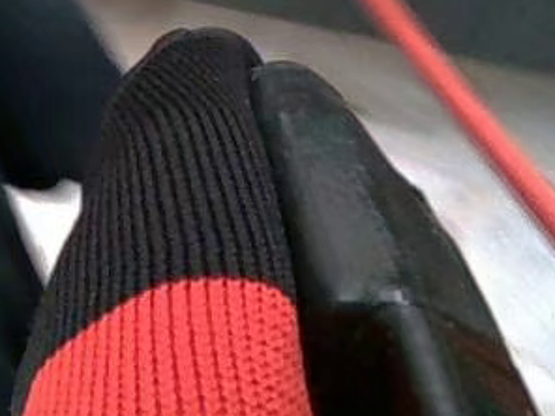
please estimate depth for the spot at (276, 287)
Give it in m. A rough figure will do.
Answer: Around 0.06 m
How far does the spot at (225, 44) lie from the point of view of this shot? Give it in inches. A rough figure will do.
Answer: Around 3 in
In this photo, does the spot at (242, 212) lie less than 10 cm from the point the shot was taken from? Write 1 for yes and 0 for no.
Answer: 1
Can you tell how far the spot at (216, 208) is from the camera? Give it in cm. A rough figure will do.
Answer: Around 6 cm
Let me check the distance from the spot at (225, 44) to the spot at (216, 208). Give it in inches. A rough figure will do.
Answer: Around 1 in
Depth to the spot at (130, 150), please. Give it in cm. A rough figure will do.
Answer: Around 7 cm
